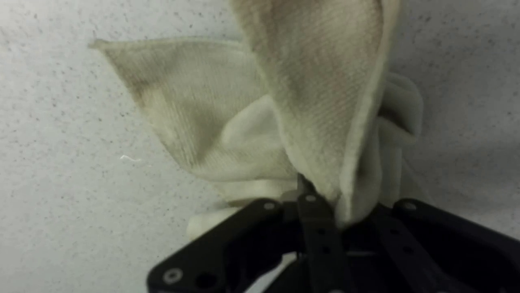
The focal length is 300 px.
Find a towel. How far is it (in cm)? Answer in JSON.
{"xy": [278, 105], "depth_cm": 14.2}
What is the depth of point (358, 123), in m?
0.129
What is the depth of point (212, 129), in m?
0.186
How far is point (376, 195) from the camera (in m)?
0.127
